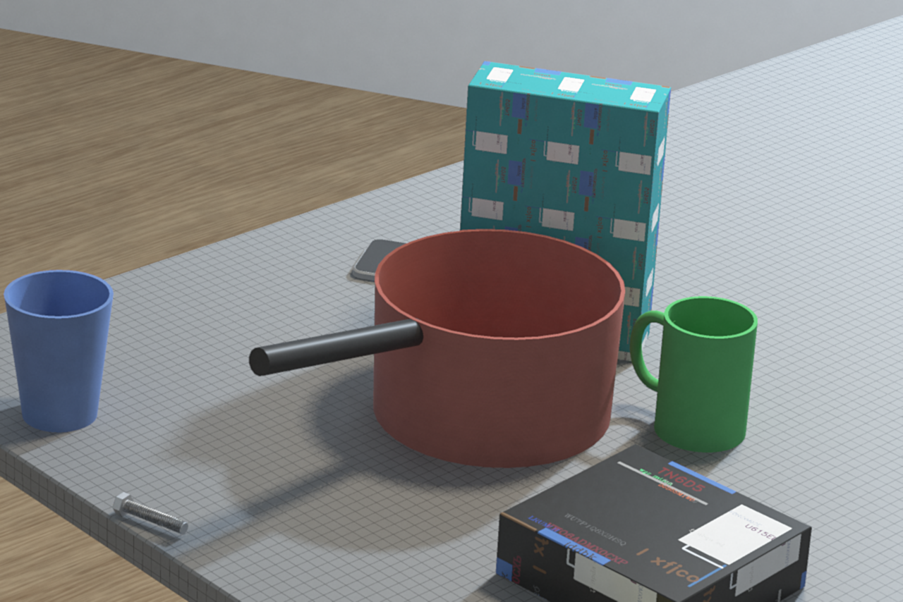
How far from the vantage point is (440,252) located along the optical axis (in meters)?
2.502

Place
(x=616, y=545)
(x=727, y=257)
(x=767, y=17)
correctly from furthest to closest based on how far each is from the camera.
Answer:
(x=767, y=17) → (x=727, y=257) → (x=616, y=545)

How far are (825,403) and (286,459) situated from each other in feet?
1.505

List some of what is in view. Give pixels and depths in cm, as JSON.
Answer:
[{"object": "cup", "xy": [58, 346], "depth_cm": 235.6}, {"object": "mug", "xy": [700, 371], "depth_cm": 239.2}]

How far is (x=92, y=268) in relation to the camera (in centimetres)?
442.5

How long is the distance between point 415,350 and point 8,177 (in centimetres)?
243.6

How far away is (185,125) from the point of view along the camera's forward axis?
16.118 feet

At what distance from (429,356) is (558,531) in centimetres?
22.3

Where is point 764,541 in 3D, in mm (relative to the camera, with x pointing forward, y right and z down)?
(2201, 227, 174)

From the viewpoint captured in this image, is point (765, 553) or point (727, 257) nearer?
point (765, 553)

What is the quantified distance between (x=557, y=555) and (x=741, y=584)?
134 mm

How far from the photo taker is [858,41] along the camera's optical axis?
3.259 meters

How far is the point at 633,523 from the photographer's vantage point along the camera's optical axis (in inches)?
87.16

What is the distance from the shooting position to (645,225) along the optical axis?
2502 millimetres

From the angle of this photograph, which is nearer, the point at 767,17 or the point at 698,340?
the point at 698,340

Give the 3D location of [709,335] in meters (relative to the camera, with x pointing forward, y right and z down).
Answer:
(2.457, 0.209, 0.028)

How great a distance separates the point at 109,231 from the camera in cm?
454.0

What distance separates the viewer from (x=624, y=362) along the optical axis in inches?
100.67
